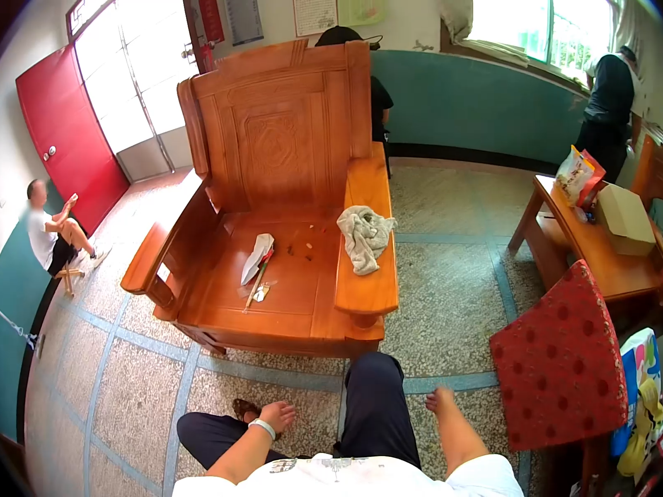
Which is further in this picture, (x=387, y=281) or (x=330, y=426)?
(x=330, y=426)

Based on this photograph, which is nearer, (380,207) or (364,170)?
(380,207)

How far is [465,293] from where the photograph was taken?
1108 mm

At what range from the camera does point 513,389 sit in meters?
0.685

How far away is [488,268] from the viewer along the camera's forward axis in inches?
45.99

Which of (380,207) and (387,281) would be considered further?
(380,207)

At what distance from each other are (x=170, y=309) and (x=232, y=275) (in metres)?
0.268

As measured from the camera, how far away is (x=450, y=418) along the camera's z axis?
0.416 meters

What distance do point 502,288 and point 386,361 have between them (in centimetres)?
91.3

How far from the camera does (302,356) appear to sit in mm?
1019

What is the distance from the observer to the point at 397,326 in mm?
1052

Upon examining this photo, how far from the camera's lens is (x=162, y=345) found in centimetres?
110.0

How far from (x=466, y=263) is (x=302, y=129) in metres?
1.034

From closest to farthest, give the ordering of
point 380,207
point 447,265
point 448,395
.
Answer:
point 448,395, point 380,207, point 447,265

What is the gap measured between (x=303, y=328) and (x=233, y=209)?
0.626 metres

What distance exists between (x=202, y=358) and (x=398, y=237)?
3.964ft

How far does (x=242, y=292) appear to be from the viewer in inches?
31.48

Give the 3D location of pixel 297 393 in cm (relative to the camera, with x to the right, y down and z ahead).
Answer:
(-14.2, 58.8, 91.0)

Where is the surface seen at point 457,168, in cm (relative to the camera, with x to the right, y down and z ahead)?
(103.9, -67.0, 186.2)

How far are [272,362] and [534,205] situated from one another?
1.450 m

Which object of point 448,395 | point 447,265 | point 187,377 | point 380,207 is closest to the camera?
point 448,395

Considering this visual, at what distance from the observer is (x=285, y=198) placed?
0.993 m

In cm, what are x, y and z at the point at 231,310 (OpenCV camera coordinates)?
(-31.9, 19.8, 75.5)
